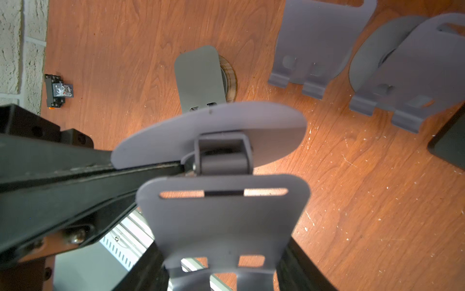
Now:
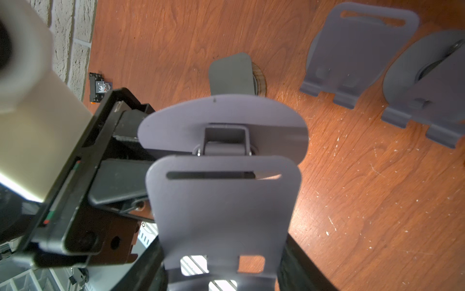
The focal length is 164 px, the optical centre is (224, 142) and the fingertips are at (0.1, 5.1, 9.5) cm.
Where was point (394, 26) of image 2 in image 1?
[353, 7]
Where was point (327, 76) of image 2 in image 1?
[294, 65]
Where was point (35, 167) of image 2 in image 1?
out of view
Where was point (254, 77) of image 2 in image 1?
[222, 72]
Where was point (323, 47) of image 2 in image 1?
[287, 34]
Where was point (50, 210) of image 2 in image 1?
out of view
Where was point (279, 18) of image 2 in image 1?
[244, 9]
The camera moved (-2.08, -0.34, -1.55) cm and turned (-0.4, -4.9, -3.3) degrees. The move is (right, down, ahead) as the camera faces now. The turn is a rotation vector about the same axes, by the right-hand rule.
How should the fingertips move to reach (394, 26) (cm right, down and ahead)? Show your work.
In image 1: (353, 7)
Lens distortion: small
Corrected for the turn = (353, 7) rotated by (0.4, 4.9, 3.3) degrees = (387, 3)
Shift in y = 3 - 26 = -23 px
Pixels from centre = 3 - 142 = -139 px
Depth = (focal length × move down - pixels from centre × move ahead) / shift = (164 × (-0.34) - (-139) × (-1.55)) / (-23) = (-55.76 - 215.45) / (-23) = -271.21 / (-23) = 11.8 cm
Right of the camera ≈ 12.4 cm
Down from the camera ≈ -7.8 cm
Offset = (right, down, depth) - fingertips = (12.4, -7.8, 11.8) - (0.1, 5.1, 9.5) = (12.3, -12.9, 2.3) cm
If I closed now, would that point be between the fingertips? no
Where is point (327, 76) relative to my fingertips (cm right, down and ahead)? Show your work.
In image 1: (294, 65)
Lens distortion: small
Corrected for the turn = (294, 65) rotated by (0.4, 4.9, 3.3) degrees = (316, 65)
Shift in x = 316 - 327 = -11 px
Pixels from centre = 316 - 224 = 92 px
Depth = (focal length × move right - pixels from centre × move ahead) / shift = (164 × (-2.08) - 92 × (-1.55)) / (-11) = (-341.12 - (-142.6)) / (-11) = -198.52 / (-11) = 18.0 cm
Right of the camera ≈ 11.4 cm
Down from the camera ≈ -6.8 cm
Offset = (right, down, depth) - fingertips = (11.4, -6.8, 18.0) - (0.1, 5.1, 9.5) = (11.3, -11.9, 8.5) cm
If I closed now, would that point be between the fingertips? no
